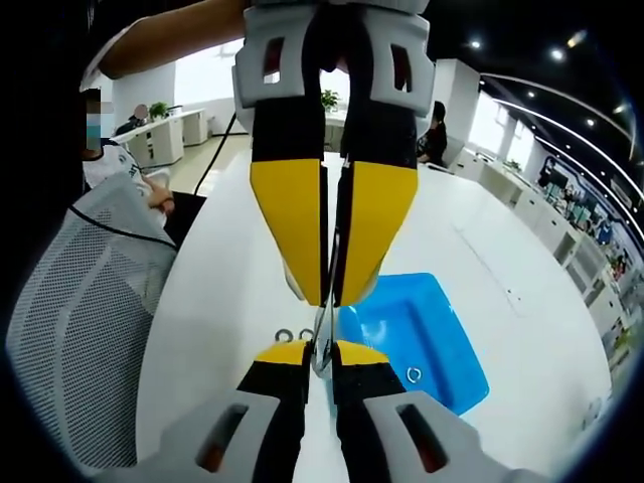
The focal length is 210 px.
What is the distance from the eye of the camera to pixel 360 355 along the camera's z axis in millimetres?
85

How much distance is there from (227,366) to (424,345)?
8.65 inches

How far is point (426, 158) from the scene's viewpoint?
5.971 feet

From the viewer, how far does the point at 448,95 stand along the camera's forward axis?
2826mm

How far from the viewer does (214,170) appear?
2.344 metres

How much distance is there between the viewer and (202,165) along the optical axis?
2.499 metres

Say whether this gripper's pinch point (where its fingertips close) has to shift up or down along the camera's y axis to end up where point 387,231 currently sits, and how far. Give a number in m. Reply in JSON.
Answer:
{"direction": "up", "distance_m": 0.066}

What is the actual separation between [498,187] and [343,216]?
328.4cm

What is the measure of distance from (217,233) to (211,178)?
2279 millimetres

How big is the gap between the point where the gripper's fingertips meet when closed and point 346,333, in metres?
0.086

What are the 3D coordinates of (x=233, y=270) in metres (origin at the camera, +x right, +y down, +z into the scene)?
(-0.123, 0.033, 0.272)

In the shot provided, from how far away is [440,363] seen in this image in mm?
190

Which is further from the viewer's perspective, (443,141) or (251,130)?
(443,141)

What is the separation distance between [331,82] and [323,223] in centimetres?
407.6

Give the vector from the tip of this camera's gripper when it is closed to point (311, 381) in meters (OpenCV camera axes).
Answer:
(-0.016, 0.070, 0.051)

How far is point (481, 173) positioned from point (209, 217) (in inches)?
128.70

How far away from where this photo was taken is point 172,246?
272 mm

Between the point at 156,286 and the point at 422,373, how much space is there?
14.03 inches

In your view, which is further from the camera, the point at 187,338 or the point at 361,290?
the point at 187,338

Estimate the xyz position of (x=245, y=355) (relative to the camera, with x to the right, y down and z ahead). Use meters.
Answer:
(-0.081, 0.112, 0.186)

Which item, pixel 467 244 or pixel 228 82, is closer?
pixel 467 244

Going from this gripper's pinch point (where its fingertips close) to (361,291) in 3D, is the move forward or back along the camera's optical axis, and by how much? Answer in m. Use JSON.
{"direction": "back", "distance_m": 0.057}

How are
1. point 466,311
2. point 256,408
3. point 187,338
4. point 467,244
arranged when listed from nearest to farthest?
1. point 256,408
2. point 187,338
3. point 466,311
4. point 467,244

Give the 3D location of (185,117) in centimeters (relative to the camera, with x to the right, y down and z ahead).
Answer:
(-253.0, -235.2, 274.8)

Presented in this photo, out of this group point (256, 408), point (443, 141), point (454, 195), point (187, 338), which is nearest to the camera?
point (256, 408)

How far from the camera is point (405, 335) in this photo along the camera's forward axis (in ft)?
0.739

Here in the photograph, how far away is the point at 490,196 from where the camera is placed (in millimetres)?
781
